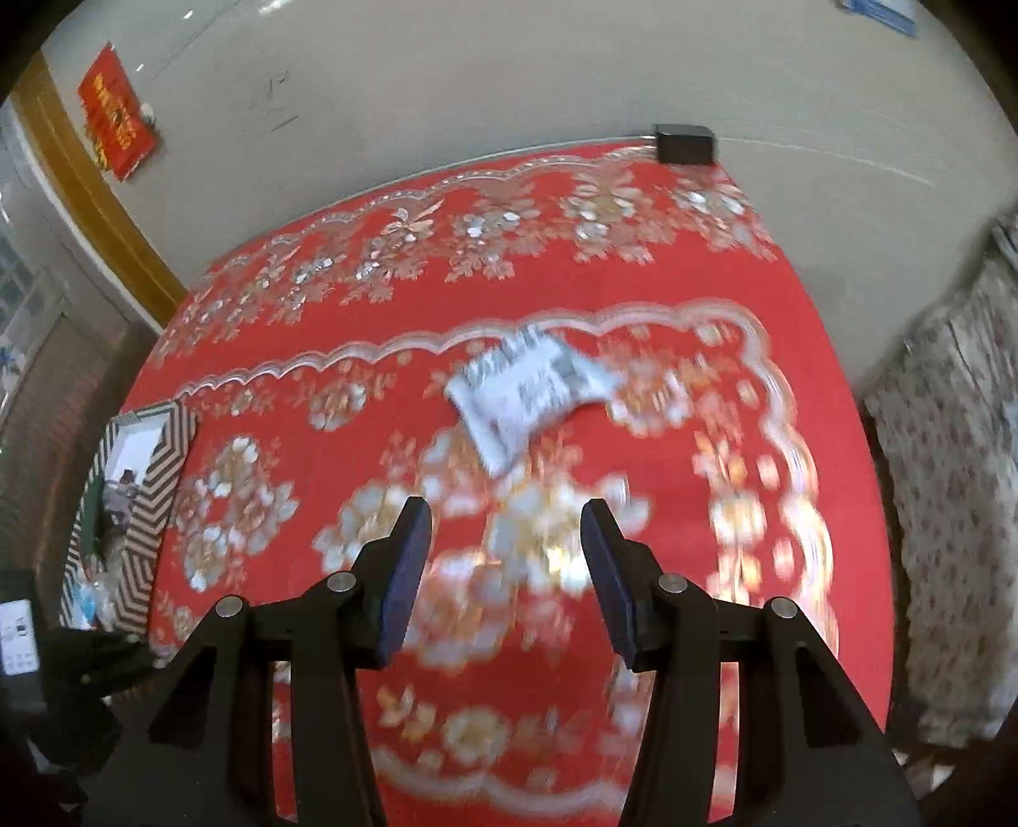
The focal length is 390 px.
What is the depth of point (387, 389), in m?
0.247
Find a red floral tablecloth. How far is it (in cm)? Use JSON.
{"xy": [357, 445], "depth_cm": 22.9}
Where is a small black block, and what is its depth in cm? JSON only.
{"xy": [684, 144], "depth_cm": 30.2}
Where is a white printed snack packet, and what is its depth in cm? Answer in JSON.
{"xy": [527, 388], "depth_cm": 19.4}
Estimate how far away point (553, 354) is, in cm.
19.7
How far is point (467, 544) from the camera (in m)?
0.181
